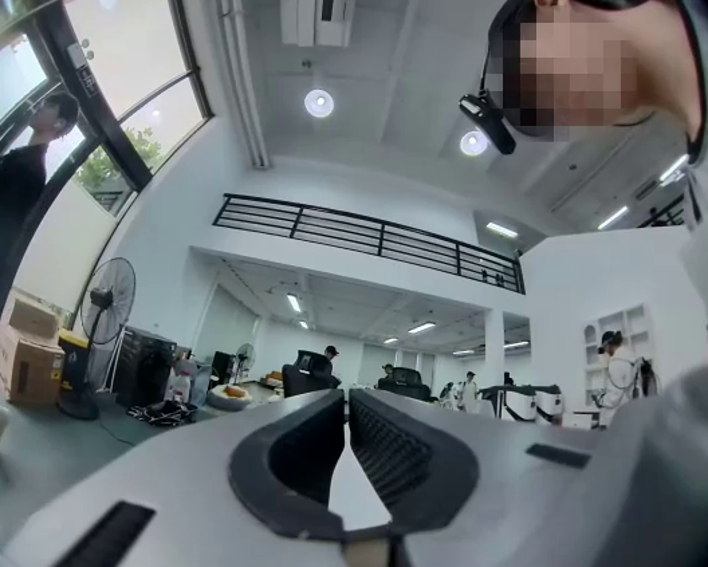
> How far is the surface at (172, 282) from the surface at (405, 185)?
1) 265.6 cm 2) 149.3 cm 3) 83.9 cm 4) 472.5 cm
4) 472.5 cm
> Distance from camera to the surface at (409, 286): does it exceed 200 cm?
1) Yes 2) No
1) Yes
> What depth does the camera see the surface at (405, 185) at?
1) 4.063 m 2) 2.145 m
1) 4.063 m
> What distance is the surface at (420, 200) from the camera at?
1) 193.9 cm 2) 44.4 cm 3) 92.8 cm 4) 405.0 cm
4) 405.0 cm
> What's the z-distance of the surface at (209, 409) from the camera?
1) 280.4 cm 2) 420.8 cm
1) 280.4 cm
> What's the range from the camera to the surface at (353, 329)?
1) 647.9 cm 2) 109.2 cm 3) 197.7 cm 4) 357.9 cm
1) 647.9 cm
